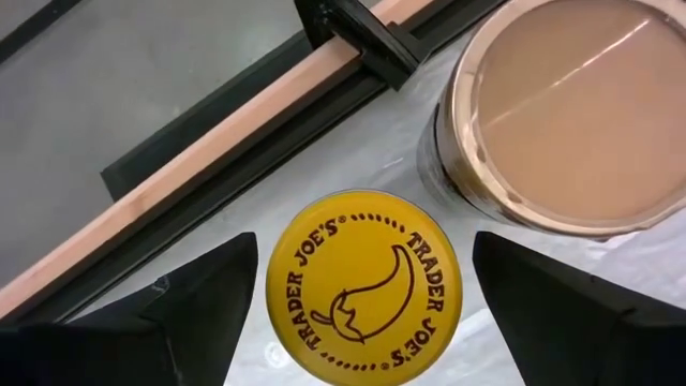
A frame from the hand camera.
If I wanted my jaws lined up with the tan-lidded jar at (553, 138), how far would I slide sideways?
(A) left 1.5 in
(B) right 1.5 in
B

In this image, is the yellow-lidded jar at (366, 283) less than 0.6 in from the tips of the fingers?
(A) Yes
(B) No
B

